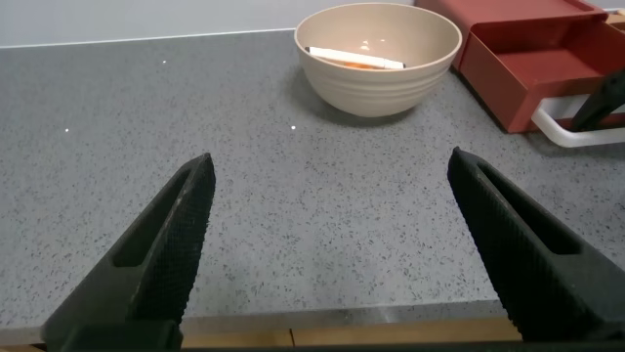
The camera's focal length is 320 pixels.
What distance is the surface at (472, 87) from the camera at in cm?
46.0 cm
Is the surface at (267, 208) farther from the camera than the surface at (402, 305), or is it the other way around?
the surface at (267, 208)
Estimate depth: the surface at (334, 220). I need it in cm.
30.9 cm
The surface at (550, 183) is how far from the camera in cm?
33.0 cm
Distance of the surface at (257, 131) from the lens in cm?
40.8 cm
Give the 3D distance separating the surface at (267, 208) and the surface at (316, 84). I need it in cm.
16.1 cm
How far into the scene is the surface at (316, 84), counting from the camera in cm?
37.6 cm
